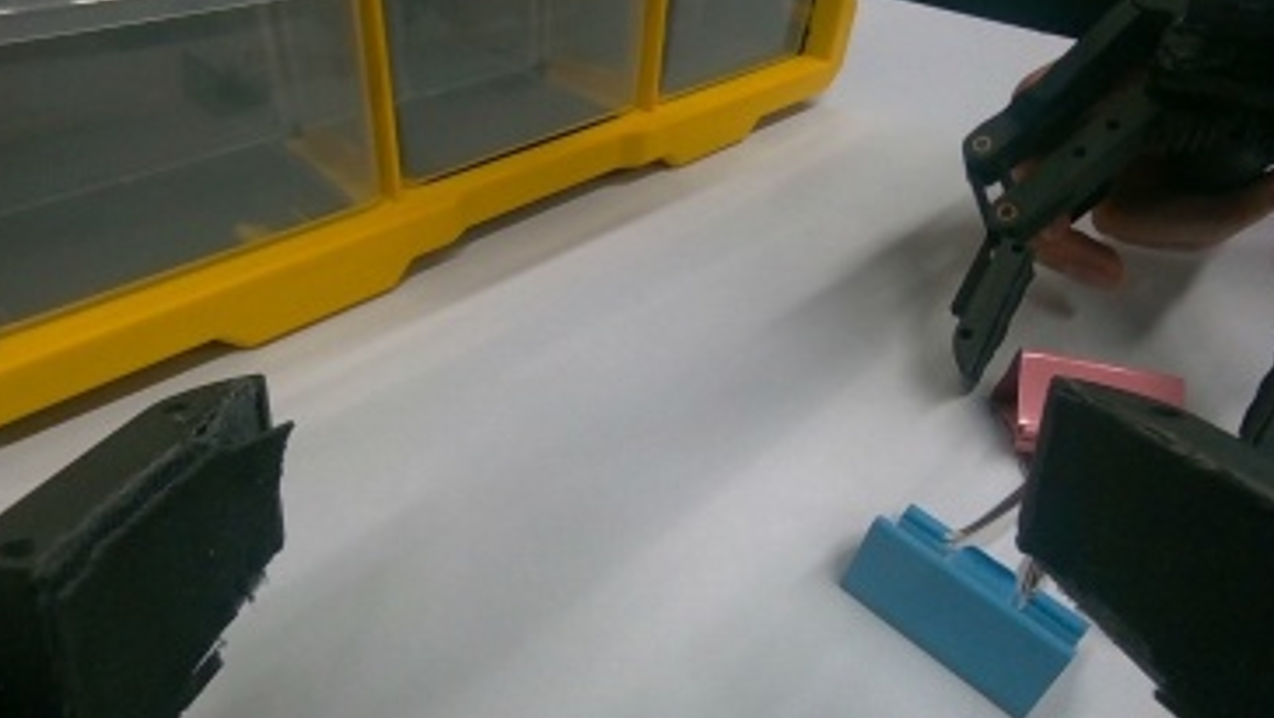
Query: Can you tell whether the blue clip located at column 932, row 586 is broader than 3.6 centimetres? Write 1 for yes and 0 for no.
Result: 0
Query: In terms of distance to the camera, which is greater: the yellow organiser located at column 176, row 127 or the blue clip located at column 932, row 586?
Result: Comparing the blue clip located at column 932, row 586 and the yellow organiser located at column 176, row 127, the more distant object is the yellow organiser.
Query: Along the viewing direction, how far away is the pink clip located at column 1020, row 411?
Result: The camera depth at the pink clip located at column 1020, row 411 is 20.2 centimetres.
